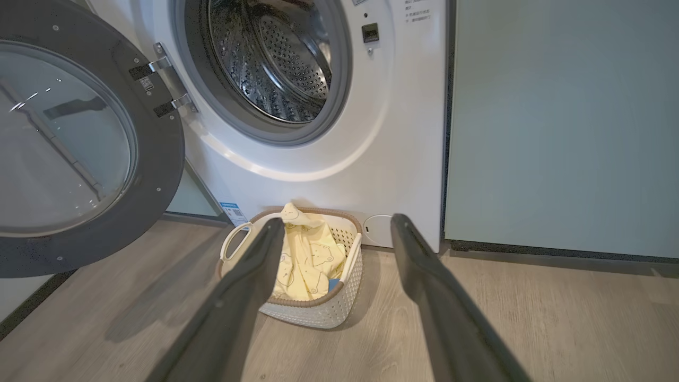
Point 223,146 vs point 594,107: is the first one nearer the camera?
Options: No | Yes
Answer: No
Pick the farther one: point 541,243 or point 586,169.
Options: point 541,243 | point 586,169
Answer: point 541,243
distance from camera to point 311,84?
Options: 150 centimetres | 76 centimetres
Answer: 76 centimetres
